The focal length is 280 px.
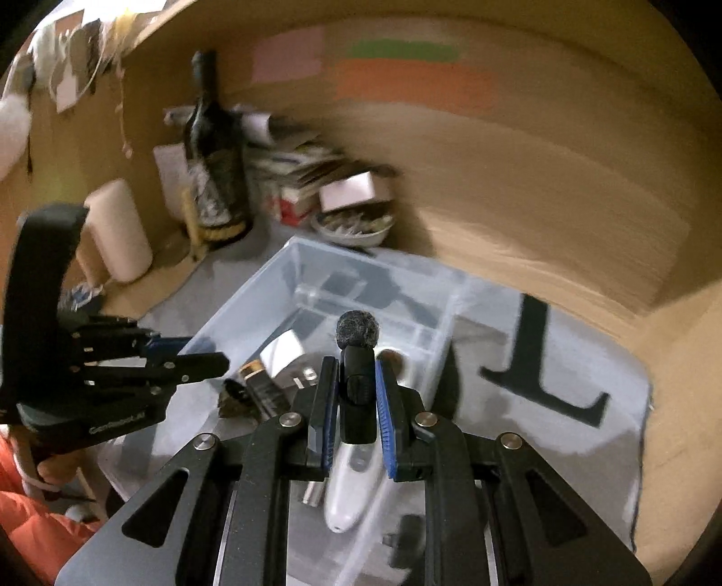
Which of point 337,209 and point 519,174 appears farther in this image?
point 337,209

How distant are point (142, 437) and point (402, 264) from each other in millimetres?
347

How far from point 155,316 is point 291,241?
0.20 meters

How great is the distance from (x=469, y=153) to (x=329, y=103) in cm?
21.1

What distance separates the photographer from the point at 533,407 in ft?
0.69

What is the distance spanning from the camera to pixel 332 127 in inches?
13.96

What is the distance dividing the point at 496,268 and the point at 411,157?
19.2 centimetres

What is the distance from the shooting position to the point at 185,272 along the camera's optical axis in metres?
0.35

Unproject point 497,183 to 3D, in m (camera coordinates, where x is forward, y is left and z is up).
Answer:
(0.290, -0.179, 0.143)

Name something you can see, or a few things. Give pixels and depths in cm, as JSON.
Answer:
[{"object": "small microphone", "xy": [357, 355], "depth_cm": 12.3}]

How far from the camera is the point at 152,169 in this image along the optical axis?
0.33 meters

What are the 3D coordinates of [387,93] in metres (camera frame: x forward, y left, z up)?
(0.287, -0.044, 0.265)

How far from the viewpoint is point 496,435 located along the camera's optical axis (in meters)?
0.20

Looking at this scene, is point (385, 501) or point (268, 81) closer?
point (385, 501)

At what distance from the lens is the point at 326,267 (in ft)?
0.86

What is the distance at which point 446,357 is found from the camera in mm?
256

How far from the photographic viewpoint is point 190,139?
0.24 metres

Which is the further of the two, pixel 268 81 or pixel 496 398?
pixel 268 81
